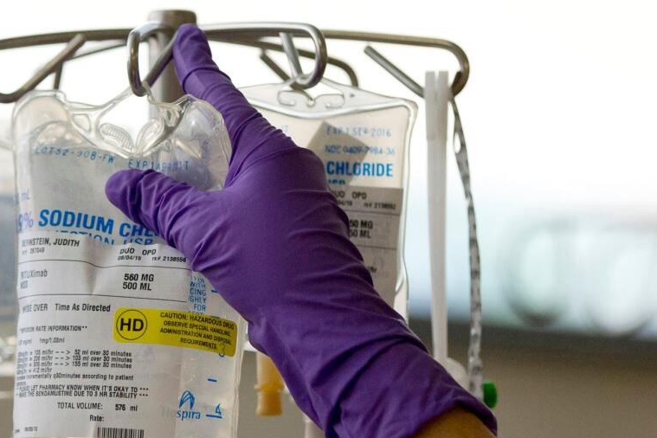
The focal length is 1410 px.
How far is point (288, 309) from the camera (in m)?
0.65
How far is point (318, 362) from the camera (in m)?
0.64
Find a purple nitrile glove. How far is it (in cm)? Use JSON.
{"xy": [297, 279], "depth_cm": 65.4}
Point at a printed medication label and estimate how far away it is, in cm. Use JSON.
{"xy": [87, 342], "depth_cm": 64.4}
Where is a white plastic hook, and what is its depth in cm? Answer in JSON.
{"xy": [438, 202], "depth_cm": 71.9}
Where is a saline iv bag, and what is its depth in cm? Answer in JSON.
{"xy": [115, 353], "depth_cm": 64.2}
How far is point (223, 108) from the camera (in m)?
0.67
